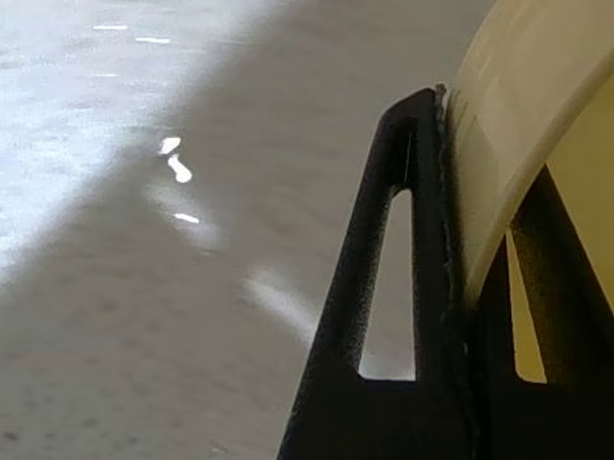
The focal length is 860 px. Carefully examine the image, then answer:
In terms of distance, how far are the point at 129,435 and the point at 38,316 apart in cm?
4.7

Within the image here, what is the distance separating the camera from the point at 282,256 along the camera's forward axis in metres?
0.25

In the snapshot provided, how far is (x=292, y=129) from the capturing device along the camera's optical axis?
23.2 cm

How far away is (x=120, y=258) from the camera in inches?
9.71

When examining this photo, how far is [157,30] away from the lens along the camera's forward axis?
22.1 centimetres

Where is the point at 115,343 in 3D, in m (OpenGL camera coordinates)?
(-0.055, -0.033, -0.258)

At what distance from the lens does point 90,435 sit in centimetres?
27.0

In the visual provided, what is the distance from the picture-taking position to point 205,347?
25.8 centimetres

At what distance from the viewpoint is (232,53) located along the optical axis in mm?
225

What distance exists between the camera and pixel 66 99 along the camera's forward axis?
0.745 feet

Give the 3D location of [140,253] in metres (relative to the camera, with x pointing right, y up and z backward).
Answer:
(-0.046, -0.006, -0.247)

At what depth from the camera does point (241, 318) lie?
0.26 meters

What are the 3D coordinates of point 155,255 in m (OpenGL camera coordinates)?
(-0.042, -0.007, -0.247)
